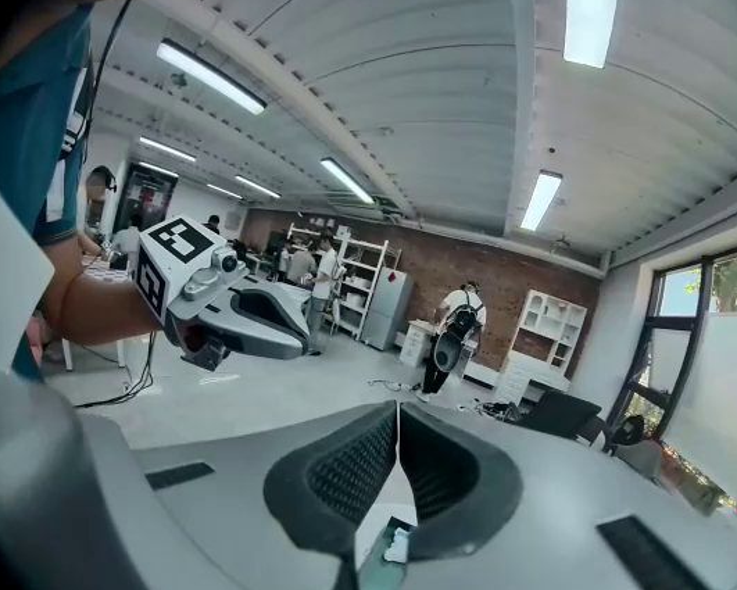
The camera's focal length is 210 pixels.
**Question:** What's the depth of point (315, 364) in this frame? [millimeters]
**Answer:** Looks like 2763 mm.

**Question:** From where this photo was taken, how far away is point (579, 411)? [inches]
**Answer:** About 35.7 in from the camera.

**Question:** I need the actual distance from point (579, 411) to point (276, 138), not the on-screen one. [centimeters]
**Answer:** That's roughly 488.3 cm.

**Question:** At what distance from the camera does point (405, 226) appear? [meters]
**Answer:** Its depth is about 4.194 m.

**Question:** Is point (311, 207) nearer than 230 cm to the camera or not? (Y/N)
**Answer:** N.

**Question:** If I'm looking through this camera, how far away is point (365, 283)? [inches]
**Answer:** About 163.8 in from the camera.

